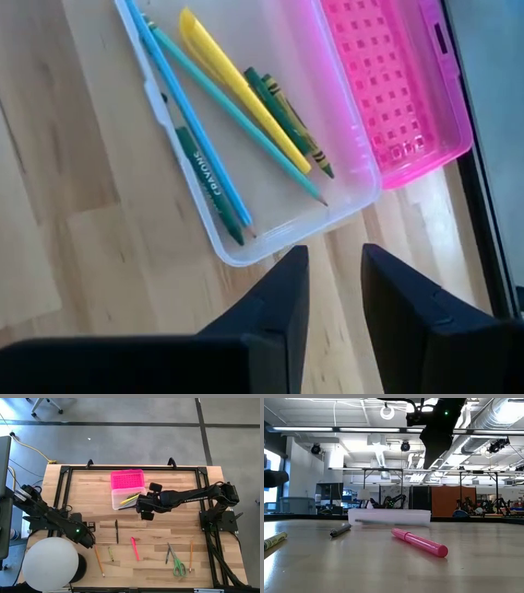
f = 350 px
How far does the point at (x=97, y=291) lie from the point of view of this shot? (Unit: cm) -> 21.9
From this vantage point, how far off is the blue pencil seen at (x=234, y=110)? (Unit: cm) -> 25.8
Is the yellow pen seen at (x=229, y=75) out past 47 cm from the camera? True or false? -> False.
